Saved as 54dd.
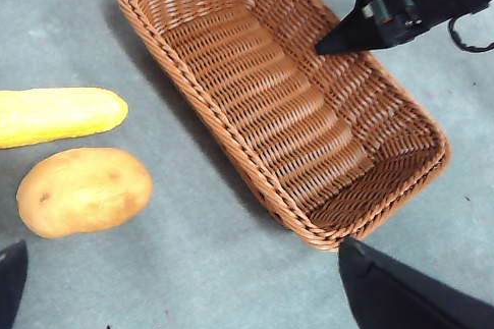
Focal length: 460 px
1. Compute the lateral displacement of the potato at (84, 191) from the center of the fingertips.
left 67 mm
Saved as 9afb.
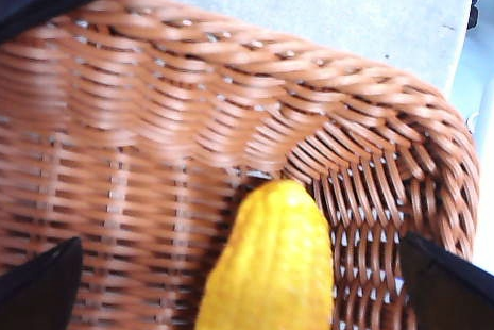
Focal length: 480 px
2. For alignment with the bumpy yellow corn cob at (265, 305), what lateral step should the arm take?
right 8 mm
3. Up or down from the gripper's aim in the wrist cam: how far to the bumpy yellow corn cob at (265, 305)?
down 32 mm
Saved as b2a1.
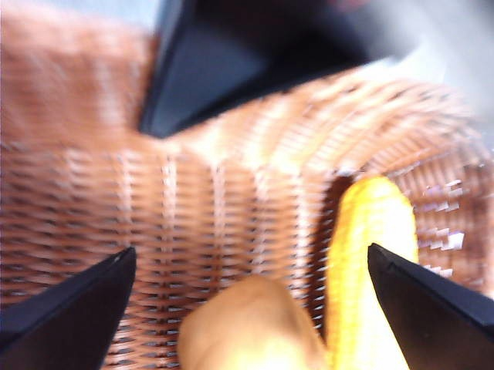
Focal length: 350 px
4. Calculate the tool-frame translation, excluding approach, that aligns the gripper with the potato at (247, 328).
left 2 mm / down 17 mm
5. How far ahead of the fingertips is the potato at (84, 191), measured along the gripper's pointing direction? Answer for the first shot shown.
164 mm
